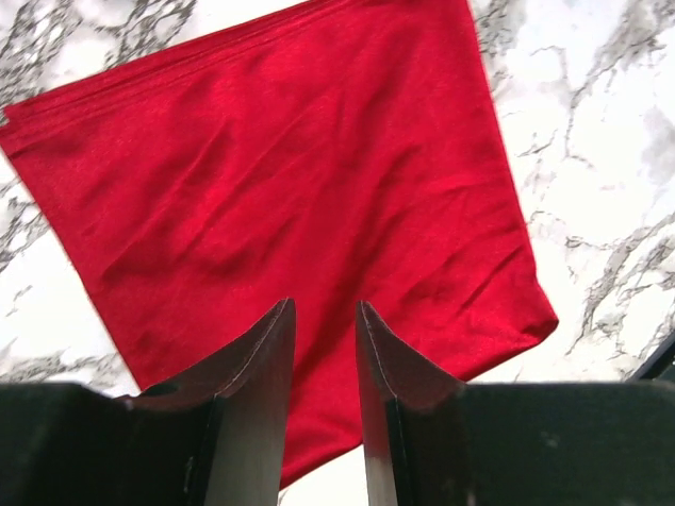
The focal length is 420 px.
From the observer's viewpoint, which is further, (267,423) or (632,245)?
(632,245)

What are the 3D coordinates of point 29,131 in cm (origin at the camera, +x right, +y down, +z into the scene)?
(-14.1, -5.6, 18.9)

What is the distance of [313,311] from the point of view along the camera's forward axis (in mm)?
235

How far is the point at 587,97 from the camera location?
26.3 cm

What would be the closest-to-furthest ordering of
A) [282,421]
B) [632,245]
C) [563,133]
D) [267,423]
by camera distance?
[267,423]
[282,421]
[563,133]
[632,245]

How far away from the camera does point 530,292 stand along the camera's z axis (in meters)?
0.273

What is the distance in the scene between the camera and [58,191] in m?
0.196

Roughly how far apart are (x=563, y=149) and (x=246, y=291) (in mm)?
216

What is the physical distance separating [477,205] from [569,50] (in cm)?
11.2

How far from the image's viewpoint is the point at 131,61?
196 millimetres

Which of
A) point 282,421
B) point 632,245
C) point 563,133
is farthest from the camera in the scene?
point 632,245

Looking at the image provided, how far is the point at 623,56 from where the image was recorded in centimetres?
26.5

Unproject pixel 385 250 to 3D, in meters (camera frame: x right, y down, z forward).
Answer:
(0.028, -0.001, 0.241)

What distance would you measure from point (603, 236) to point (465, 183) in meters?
0.116

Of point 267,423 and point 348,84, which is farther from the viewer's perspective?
point 348,84

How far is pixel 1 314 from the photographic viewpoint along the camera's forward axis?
7.81 inches

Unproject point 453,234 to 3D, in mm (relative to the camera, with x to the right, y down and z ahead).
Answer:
(70, -11, 251)

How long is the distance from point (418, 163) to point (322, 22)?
0.295 feet

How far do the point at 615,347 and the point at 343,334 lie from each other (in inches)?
8.39

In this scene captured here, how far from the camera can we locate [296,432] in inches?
9.42

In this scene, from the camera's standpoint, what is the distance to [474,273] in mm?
259

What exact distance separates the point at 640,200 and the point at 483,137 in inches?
5.31

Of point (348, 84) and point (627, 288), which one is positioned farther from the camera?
point (627, 288)
